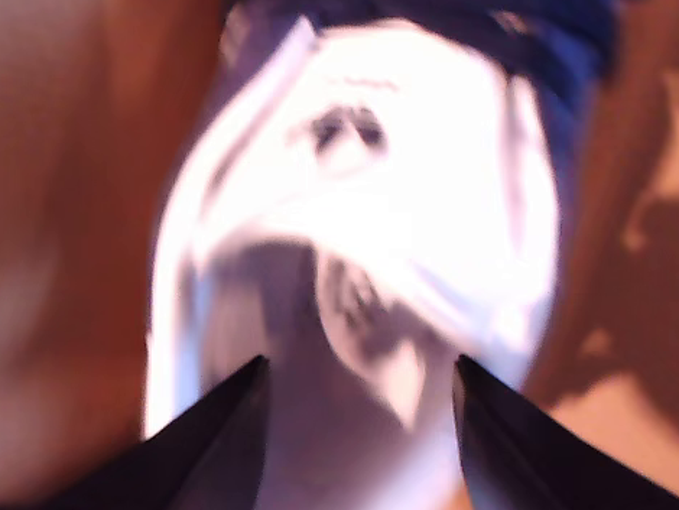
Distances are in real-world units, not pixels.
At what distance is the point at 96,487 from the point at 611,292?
0.159 metres

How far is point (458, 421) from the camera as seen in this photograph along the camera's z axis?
12.5cm

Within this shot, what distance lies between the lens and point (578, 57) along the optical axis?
17.8 cm

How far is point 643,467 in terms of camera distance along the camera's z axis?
0.637 ft

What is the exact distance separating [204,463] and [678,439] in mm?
155

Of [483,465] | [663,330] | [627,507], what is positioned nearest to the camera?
[627,507]

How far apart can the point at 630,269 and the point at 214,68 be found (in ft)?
0.519

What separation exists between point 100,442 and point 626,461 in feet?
0.606

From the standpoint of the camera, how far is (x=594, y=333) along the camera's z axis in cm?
19.8

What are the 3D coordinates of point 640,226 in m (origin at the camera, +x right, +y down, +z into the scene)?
(0.089, -0.009, 0.193)

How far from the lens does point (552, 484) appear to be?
85 millimetres

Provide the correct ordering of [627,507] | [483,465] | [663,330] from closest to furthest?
[627,507] < [483,465] < [663,330]

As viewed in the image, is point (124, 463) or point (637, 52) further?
point (637, 52)

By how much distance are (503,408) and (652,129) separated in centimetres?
12.4

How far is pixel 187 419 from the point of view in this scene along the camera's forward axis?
103 millimetres

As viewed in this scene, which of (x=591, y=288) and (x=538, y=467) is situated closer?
(x=538, y=467)

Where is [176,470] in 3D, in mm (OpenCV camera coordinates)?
(-21, 28, 88)

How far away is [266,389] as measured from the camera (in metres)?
0.125

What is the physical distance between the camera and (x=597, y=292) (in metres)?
0.198

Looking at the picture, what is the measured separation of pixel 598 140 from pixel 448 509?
0.409 ft

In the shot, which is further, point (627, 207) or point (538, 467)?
point (627, 207)

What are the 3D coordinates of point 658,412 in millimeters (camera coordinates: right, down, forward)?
(93, 46, 193)

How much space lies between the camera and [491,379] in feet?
0.387
